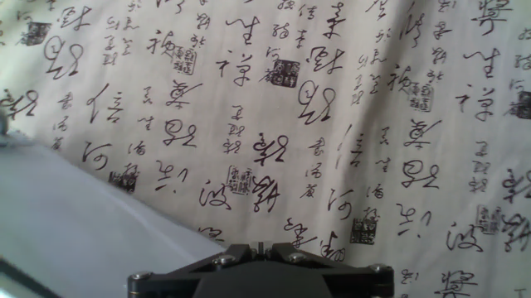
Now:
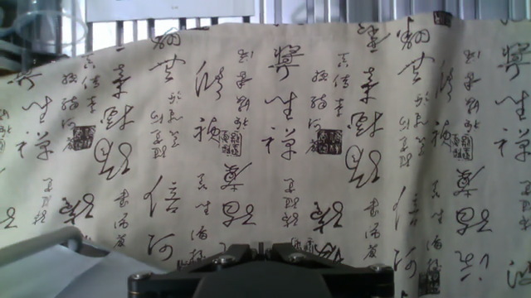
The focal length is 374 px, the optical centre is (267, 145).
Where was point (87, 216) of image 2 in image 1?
[28, 114]
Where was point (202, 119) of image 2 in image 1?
[158, 31]
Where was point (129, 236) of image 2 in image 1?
[66, 140]
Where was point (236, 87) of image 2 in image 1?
[198, 3]
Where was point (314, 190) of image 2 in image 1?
[262, 121]
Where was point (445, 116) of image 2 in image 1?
[407, 61]
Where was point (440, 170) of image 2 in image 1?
[394, 117]
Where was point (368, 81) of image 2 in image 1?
[335, 16]
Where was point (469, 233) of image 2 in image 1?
[414, 186]
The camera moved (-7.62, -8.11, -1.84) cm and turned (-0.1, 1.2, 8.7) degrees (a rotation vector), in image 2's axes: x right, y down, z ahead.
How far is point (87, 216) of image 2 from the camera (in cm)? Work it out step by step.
Same point in image 1: (28, 114)
Lens distortion: small
Without the rotation = (28, 114) rotated by (0.1, -1.2, -8.7) degrees = (15, 151)
Disparity in x = 15 - 87 = -72 px
Pixels from centre = 15 - 267 = -252 px
Depth = (focal length * move right - pixels from centre * move ahead) / disparity = (374 * (-7.62) - (-252) * (-1.84)) / (-72) = (-2849.88 - 463.68) / (-72) = -3313.56 / (-72) = 46.0 cm
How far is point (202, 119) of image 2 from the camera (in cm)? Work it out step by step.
Same point in image 1: (158, 31)
Lens distortion: small
Without the rotation = (158, 31) rotated by (0.1, -1.2, -8.7) degrees = (133, 48)
Disparity in y = 48 - 119 = -71 px
Pixels from centre = 48 - 145 = -97 px
Depth = (focal length * move down - pixels from centre * move ahead) / disparity = (374 * (-8.11) - (-97) * (-1.84)) / (-71) = (-3033.14 - 178.48) / (-71) = -3211.62 / (-71) = 45.2 cm
